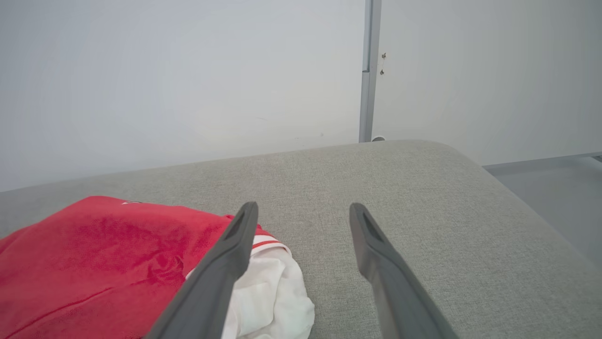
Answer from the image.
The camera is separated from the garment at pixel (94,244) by 176mm.
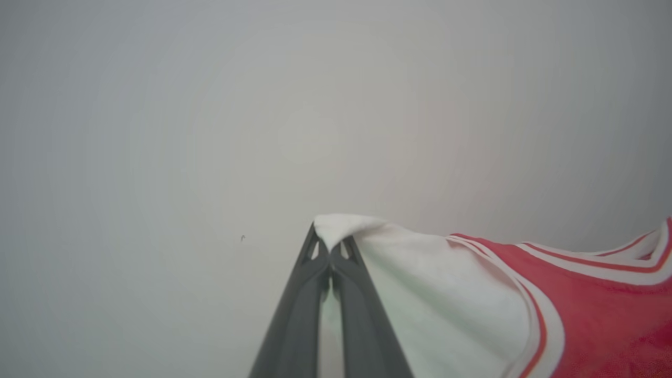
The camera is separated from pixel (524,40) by 410mm.
